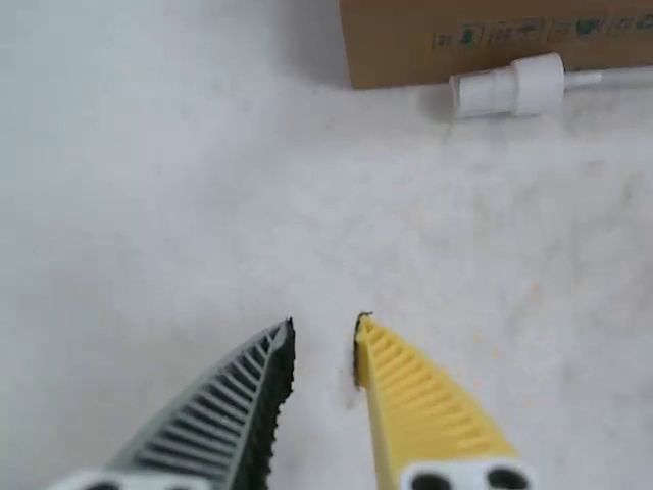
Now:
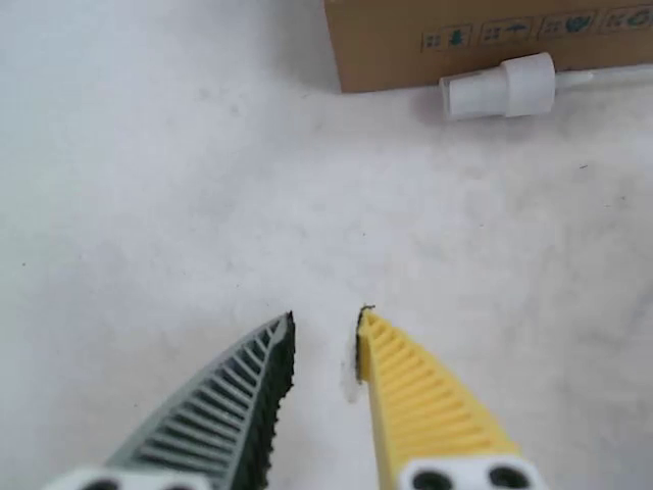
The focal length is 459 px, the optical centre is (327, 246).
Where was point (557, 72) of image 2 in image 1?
[566, 72]
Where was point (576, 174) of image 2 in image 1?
[583, 173]
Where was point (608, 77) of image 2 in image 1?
[617, 77]
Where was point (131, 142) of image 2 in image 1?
[143, 134]
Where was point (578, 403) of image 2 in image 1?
[578, 399]
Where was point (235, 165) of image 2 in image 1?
[245, 159]
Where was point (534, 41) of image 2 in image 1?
[544, 41]
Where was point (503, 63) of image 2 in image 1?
[513, 62]
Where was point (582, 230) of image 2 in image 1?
[586, 229]
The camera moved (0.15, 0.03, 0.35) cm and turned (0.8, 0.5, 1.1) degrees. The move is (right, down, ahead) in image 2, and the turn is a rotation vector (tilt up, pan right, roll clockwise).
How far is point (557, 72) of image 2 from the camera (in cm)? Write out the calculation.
Match in image 1: (566, 72)
Lens distortion: small
With the camera's turn undone = (566, 72) rotated by (-0.8, -0.5, -1.1) degrees = (556, 76)
Disparity in y = 76 - 72 = 4 px, too small to triangulate
Estimated depth ≈ 20.1 cm
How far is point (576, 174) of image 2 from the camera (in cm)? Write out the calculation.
Match in image 1: (583, 173)
Lens distortion: small
With the camera's turn undone = (583, 173) rotated by (-0.8, -0.5, -1.1) degrees = (576, 175)
Disparity in y = 175 - 174 = 1 px, too small to triangulate
Estimated depth ≈ 18.7 cm
